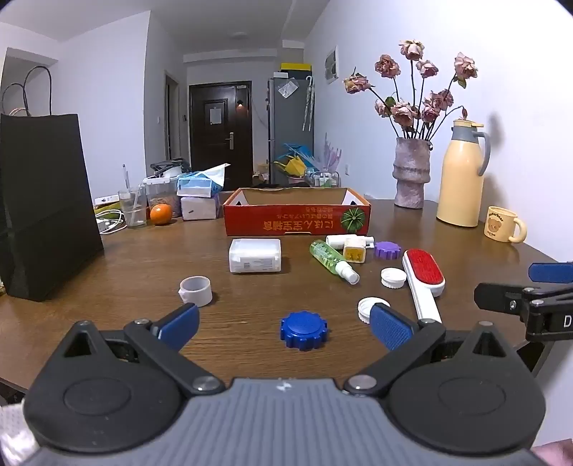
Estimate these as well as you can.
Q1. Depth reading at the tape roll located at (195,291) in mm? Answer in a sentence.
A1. That's 335 mm.

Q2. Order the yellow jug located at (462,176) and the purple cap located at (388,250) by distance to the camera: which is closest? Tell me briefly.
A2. Going with the purple cap.

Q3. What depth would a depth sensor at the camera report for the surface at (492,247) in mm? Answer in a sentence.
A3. Its depth is about 518 mm.

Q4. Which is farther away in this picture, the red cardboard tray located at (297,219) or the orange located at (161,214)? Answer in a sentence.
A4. The farther one is the orange.

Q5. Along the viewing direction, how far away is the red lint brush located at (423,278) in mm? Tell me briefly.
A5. Approximately 349 mm.

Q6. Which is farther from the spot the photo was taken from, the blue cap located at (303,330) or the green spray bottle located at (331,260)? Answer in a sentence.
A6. The green spray bottle is farther.

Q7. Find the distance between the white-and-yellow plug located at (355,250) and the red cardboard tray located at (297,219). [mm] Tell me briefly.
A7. 171 mm or so.

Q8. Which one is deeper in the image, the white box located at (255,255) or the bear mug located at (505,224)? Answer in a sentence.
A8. It would be the bear mug.

